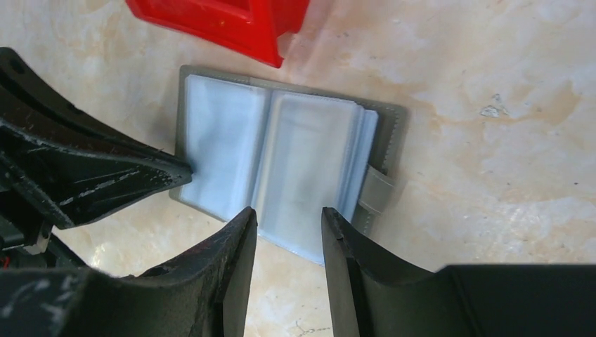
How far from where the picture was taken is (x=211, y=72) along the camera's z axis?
0.22 m

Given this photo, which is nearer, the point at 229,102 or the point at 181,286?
the point at 181,286

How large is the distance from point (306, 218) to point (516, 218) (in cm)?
11.0

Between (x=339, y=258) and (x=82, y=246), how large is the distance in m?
0.31

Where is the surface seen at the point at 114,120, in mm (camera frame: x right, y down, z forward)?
(-163, -44, 267)

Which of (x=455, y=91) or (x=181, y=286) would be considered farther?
(x=455, y=91)

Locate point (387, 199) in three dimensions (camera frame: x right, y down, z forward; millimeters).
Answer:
(52, 16, 175)

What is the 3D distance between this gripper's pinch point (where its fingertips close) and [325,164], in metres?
0.04

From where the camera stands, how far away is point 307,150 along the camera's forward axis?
0.18 meters

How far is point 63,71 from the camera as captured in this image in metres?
0.29

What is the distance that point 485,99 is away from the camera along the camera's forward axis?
0.501 feet

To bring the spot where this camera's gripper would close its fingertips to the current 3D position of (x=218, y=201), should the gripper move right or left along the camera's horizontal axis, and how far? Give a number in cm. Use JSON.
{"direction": "left", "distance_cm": 5.3}

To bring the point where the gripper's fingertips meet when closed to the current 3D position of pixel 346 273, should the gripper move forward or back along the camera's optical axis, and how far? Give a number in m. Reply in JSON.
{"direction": "back", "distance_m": 0.071}

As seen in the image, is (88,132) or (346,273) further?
(88,132)

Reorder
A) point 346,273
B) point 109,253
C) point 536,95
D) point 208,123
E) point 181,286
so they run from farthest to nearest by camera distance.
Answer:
point 109,253, point 208,123, point 536,95, point 346,273, point 181,286

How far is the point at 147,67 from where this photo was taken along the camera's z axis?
24.6 centimetres

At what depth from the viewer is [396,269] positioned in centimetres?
7.3

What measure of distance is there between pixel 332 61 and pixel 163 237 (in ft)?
0.64

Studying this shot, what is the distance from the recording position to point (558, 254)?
0.475ft

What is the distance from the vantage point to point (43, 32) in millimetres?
301

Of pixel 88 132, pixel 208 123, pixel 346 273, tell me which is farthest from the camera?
pixel 208 123

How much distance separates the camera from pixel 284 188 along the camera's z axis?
18.9 cm

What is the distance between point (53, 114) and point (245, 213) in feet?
0.43

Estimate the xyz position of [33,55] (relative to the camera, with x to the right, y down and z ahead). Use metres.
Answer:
(-0.273, -0.119, 0.310)

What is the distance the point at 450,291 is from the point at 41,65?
40.7 cm

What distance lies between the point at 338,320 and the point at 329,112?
0.364 ft

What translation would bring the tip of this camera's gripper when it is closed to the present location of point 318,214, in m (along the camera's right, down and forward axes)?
(0.016, 0.006, 0.032)
